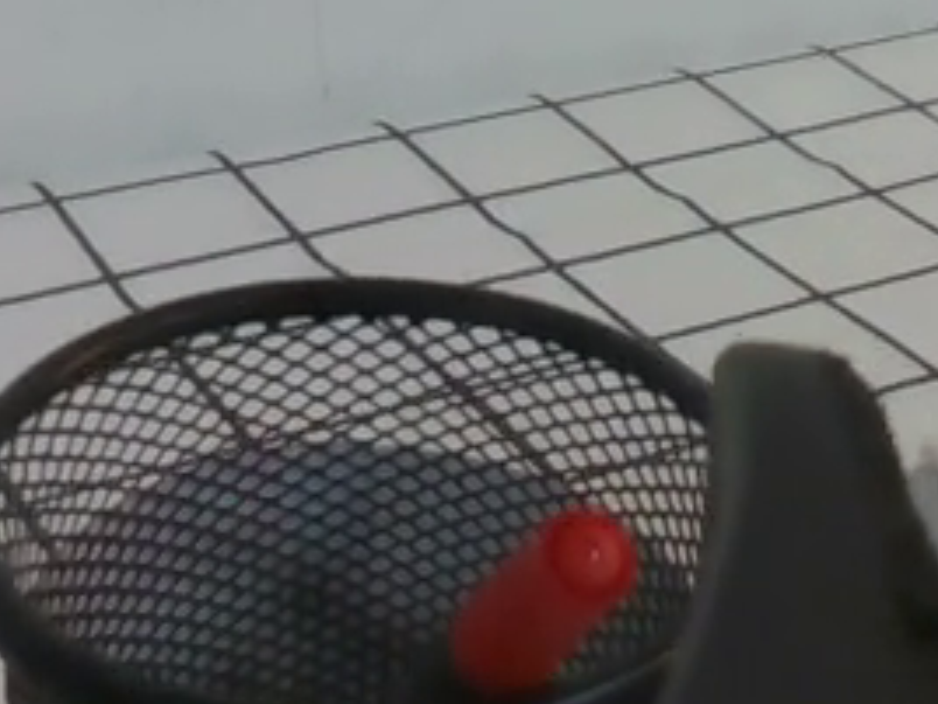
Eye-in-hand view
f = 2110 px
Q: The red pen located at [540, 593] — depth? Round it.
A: Depth: 20 centimeters.
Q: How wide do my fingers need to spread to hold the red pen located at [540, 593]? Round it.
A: Around 1 centimeter, I'd say.
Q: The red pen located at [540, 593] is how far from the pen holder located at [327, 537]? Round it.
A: They're about 9 centimeters apart.
